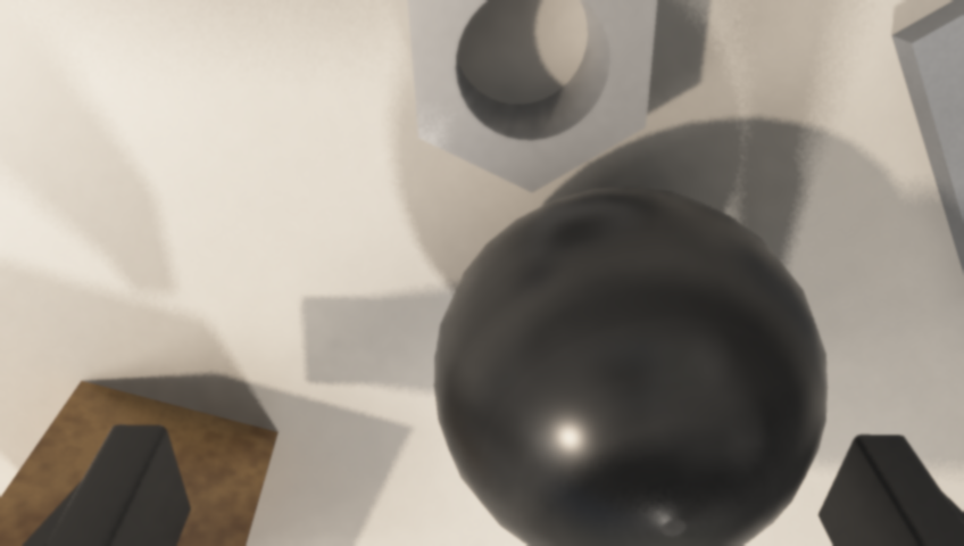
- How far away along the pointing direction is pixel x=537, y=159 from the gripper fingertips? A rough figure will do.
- 2 centimeters
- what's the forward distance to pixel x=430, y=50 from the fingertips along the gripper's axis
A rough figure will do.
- 2 centimeters
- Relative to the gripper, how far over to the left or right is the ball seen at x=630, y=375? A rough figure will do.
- right by 1 centimeter
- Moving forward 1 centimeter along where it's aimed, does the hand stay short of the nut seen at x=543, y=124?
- yes
